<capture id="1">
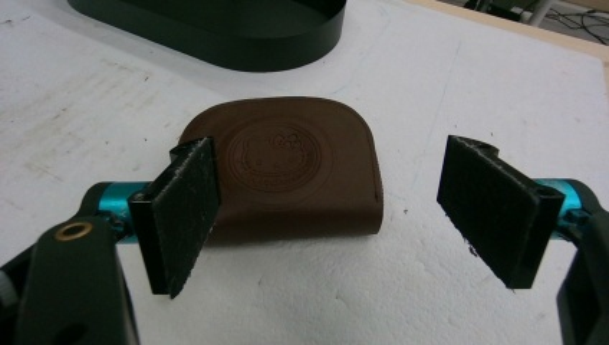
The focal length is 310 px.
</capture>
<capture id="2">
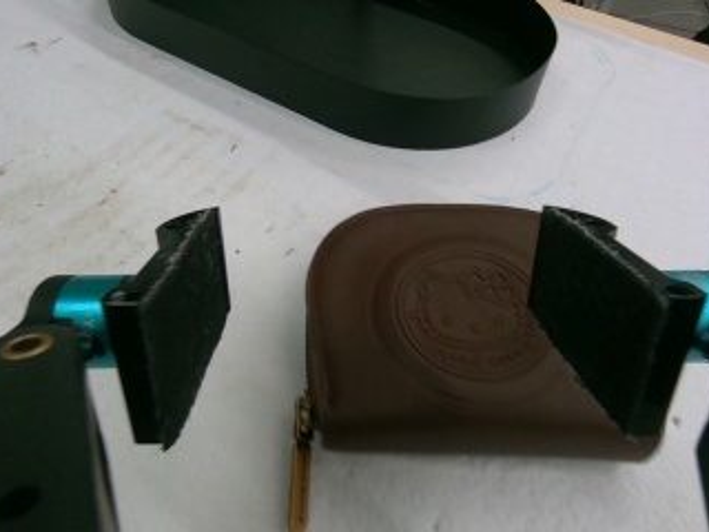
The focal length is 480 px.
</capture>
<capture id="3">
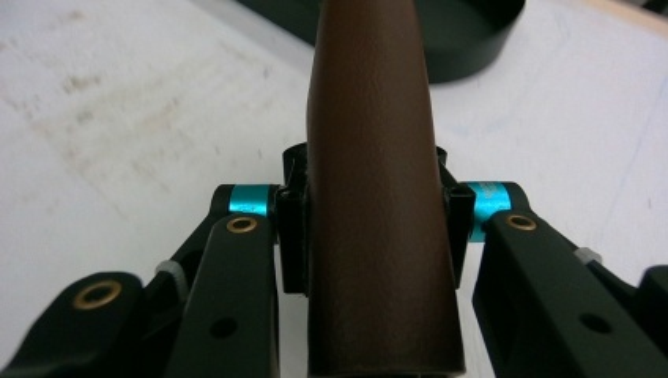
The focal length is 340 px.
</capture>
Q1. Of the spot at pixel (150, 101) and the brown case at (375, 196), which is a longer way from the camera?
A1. spot at pixel (150, 101)

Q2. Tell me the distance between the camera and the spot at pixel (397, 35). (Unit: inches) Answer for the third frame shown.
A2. 3.6

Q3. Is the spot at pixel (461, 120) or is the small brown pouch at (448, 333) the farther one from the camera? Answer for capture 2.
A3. spot at pixel (461, 120)

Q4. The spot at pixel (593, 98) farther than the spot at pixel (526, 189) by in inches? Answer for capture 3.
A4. 1.7

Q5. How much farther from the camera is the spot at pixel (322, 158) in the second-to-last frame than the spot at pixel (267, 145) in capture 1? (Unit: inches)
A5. 2.4

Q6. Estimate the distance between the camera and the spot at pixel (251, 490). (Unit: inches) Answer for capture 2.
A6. 5.4

